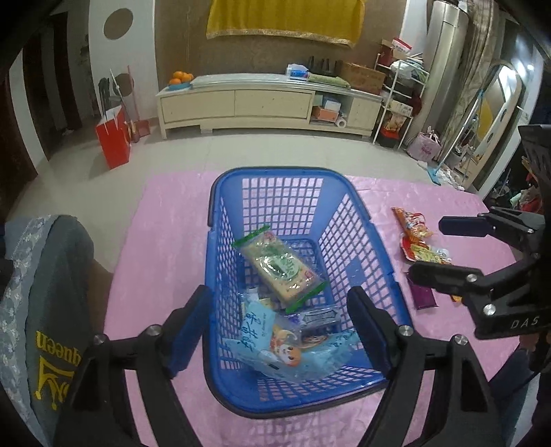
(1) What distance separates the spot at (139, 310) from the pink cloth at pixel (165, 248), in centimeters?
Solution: About 11.4 centimeters apart.
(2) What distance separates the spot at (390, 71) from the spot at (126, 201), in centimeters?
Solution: About 205.6 centimeters apart.
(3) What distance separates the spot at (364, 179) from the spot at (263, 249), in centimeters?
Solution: About 33.3 centimeters apart.
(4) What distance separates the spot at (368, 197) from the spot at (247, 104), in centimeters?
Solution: About 122.1 centimeters apart.
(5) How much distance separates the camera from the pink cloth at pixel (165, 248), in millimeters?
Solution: Around 312 millimeters.
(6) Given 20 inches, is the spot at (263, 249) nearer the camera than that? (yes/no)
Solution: yes
